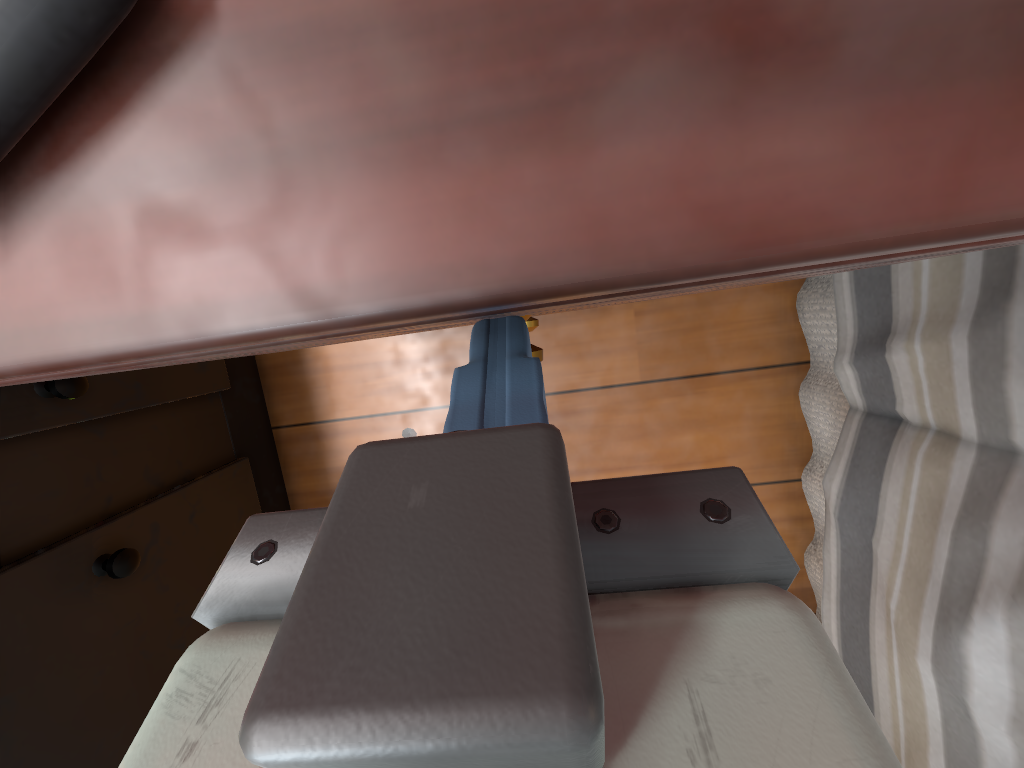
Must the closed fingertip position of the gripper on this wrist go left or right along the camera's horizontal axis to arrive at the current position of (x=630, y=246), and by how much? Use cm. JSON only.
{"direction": "right", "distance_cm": 2.7}

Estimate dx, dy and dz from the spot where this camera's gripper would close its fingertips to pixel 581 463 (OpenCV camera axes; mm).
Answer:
(118, 145, 500)

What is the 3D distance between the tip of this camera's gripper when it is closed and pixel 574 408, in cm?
50.0

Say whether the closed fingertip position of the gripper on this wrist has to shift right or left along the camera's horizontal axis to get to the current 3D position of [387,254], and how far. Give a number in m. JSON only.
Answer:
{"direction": "left", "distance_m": 0.023}

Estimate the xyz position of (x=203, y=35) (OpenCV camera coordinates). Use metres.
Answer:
(-0.061, -0.069, 0.079)

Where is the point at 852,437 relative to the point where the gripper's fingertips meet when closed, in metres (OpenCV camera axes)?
(0.377, 0.073, 0.280)

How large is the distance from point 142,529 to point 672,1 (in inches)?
23.97

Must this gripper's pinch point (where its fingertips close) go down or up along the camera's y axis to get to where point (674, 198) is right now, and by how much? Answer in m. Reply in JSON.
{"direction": "up", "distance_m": 0.022}

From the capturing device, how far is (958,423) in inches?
13.04

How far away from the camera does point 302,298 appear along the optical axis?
0.283ft

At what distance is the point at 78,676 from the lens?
364 mm

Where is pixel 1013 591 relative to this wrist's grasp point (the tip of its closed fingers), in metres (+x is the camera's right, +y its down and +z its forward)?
(0.363, 0.163, 0.128)

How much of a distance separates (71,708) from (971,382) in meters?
0.807

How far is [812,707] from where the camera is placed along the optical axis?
0.146 ft

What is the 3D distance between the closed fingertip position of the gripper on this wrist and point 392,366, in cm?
53.1

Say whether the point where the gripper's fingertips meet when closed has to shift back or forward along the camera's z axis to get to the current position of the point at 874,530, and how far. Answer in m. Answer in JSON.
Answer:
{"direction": "forward", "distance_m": 0.249}

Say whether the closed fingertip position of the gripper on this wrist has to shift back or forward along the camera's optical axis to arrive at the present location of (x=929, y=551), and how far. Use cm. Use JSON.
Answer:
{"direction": "forward", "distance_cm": 19.4}

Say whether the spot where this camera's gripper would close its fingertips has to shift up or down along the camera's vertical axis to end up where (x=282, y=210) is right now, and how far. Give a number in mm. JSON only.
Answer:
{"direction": "up", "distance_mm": 22}

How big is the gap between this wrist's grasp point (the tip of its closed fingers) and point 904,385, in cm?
42.8

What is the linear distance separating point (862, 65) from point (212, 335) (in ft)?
0.460
